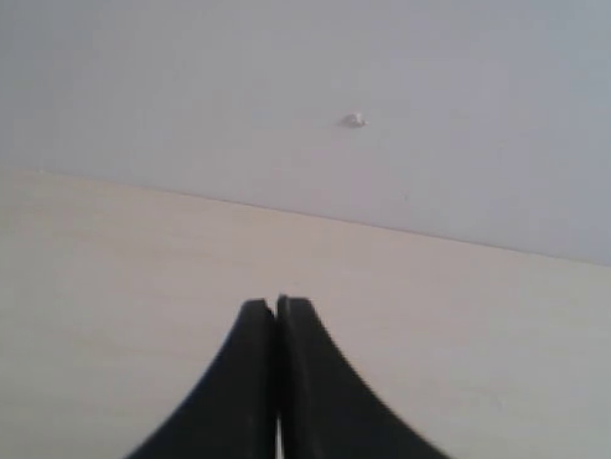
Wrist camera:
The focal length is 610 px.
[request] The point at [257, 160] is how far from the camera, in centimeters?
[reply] Approx. 72.5cm
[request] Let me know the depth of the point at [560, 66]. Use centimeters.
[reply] Approx. 69.9cm
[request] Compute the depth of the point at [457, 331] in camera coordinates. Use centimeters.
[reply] Approx. 59.8cm
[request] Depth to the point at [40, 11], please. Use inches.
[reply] Approx. 24.4in
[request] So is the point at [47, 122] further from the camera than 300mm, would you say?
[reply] Yes
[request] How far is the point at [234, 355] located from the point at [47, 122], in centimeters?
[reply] Approx. 66.6cm
